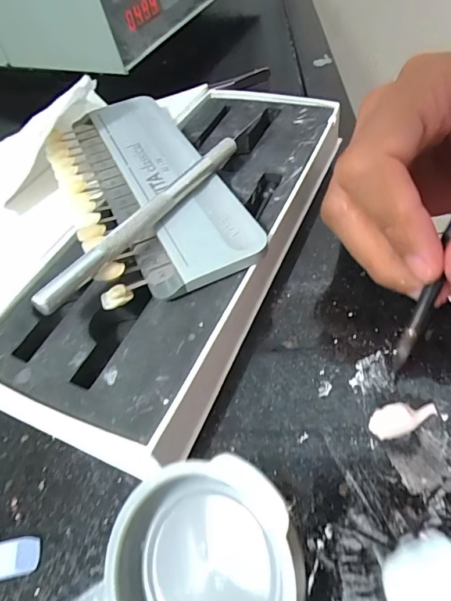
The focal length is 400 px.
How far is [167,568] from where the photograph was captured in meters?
0.066

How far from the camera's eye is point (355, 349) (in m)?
0.155

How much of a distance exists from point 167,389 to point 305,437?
0.050 metres

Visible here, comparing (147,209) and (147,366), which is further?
(147,209)

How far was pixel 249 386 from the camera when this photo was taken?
15.1 cm

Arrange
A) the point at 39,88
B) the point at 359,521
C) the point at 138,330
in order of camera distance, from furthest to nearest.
the point at 39,88, the point at 138,330, the point at 359,521

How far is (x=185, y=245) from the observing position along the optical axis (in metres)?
0.158

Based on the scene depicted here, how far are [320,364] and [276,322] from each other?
2.5cm

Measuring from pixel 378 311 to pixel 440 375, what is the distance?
3.4 centimetres

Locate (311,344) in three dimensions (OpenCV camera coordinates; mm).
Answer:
(34, 18, 159)

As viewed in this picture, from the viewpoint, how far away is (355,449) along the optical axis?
13.2 cm

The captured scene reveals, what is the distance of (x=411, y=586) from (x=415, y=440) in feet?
0.134

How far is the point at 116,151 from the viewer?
204mm

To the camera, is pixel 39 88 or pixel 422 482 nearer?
pixel 422 482

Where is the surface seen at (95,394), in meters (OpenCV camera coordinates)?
(-0.042, 0.030, 0.130)

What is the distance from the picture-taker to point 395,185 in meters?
0.127

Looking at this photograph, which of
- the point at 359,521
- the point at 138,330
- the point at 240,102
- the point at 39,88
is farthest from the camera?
the point at 39,88

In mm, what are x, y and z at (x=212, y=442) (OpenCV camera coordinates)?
(-5, 49, 139)

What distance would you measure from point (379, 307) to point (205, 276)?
2.93 inches

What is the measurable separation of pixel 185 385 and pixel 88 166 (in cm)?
13.3

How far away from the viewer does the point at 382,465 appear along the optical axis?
128 mm

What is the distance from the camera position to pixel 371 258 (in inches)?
5.82

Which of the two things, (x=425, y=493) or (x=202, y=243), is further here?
(x=202, y=243)
